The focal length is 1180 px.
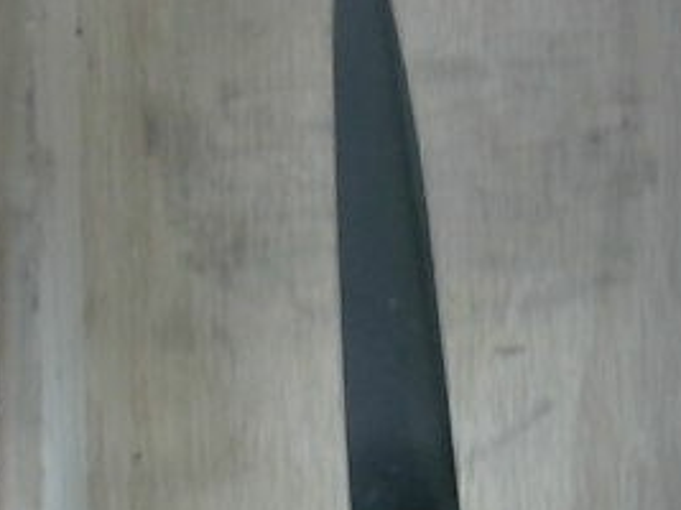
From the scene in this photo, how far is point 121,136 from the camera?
0.268m

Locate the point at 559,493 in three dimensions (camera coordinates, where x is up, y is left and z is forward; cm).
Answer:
(-5.3, -4.9, 26.0)

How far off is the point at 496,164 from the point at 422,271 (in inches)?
4.84

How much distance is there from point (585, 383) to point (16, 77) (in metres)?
0.136

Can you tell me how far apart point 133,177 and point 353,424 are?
137 mm

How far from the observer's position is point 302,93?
10.51 inches

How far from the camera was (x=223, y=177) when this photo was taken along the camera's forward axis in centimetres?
26.7

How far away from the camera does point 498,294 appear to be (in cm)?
26.3

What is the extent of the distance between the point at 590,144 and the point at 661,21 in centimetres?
3.1

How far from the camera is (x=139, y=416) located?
26.5 cm

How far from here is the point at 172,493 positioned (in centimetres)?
26.4

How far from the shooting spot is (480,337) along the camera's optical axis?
0.861 feet

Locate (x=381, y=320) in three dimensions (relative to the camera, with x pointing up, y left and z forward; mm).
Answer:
(-8, -5, 145)

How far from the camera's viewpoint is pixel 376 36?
15.1cm

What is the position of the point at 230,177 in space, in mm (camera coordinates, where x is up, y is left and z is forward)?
(17, 25, 267)

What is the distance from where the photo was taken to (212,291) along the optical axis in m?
0.265

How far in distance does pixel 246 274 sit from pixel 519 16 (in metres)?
0.083

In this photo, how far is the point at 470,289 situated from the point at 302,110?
2.15 inches
